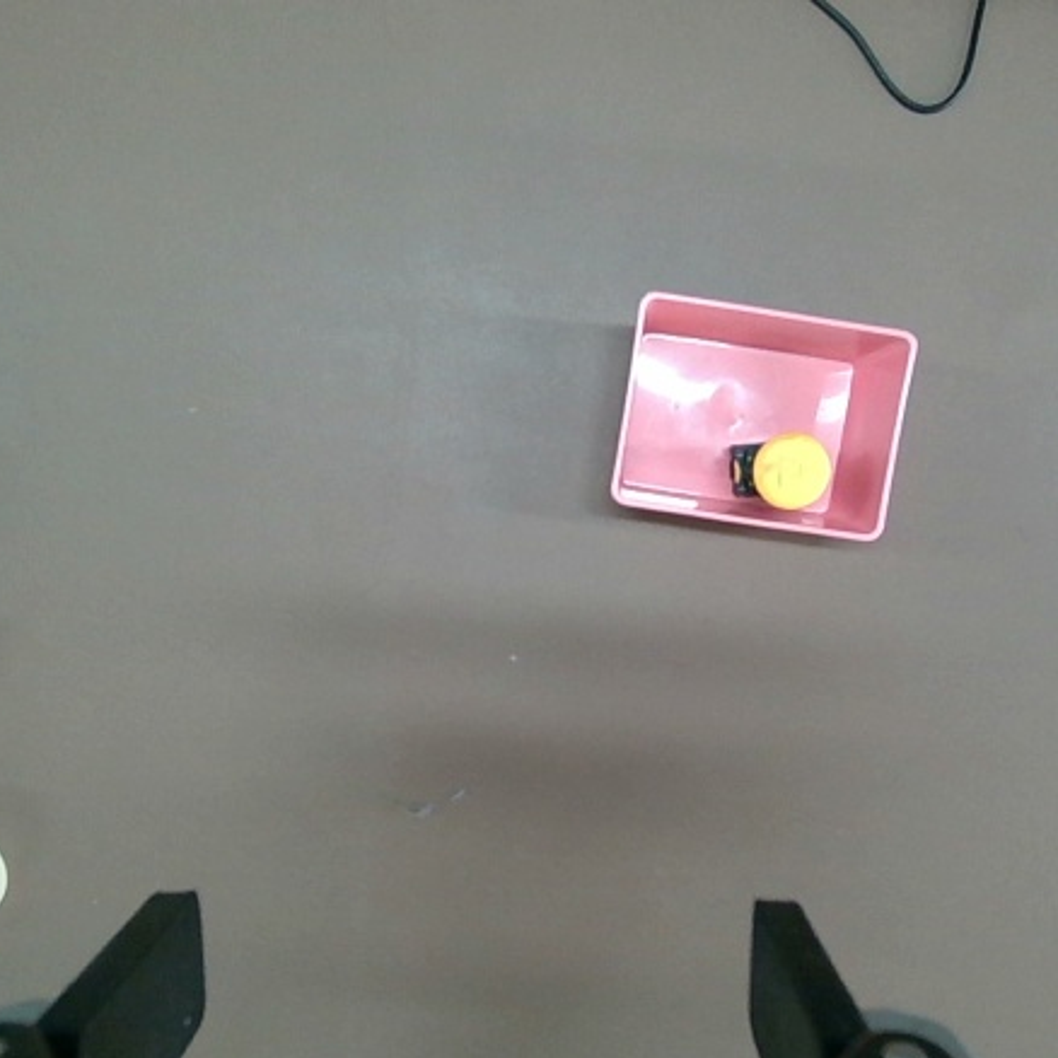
width (the yellow button at (x=791, y=472)): 3.9 centimeters
which nearer the pink bin at (x=725, y=373) or the yellow button at (x=791, y=472): the yellow button
distance from the yellow button at (x=791, y=472) to the pink bin at (x=725, y=373): 10.0 centimeters
